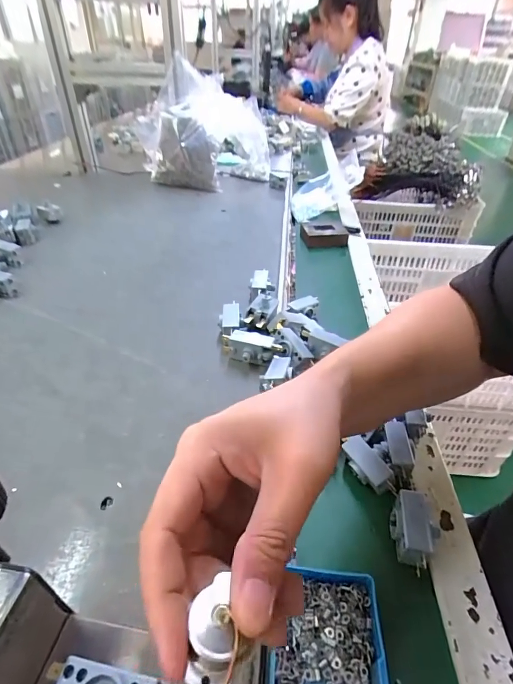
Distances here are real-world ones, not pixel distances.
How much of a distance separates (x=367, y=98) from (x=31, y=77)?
195.4cm

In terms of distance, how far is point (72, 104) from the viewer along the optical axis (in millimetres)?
838

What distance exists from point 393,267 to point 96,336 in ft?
2.93

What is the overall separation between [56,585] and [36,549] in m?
0.03

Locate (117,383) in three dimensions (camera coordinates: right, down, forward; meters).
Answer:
(-0.141, 0.042, 0.383)

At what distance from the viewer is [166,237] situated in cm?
63.1

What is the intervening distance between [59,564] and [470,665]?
27.6cm

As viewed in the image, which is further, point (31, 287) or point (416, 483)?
point (31, 287)

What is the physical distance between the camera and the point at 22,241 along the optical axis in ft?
2.01

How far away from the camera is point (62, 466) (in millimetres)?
309

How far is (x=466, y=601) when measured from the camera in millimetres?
267

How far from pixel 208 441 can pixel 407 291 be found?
107.1 cm

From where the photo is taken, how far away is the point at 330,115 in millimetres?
1536

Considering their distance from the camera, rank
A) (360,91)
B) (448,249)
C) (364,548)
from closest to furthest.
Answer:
1. (364,548)
2. (448,249)
3. (360,91)

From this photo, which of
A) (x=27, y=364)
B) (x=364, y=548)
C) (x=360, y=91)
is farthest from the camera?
(x=360, y=91)

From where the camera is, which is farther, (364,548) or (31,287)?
(31,287)

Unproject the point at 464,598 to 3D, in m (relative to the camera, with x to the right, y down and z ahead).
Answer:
(0.148, 0.183, 0.269)

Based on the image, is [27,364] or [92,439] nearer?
[92,439]

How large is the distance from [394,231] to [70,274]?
115.7 centimetres

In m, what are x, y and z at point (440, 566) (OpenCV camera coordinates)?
(0.140, 0.171, 0.287)

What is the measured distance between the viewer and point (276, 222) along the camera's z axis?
722mm

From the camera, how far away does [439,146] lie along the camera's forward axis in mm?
2331

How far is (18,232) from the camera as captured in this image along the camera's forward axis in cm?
60.6
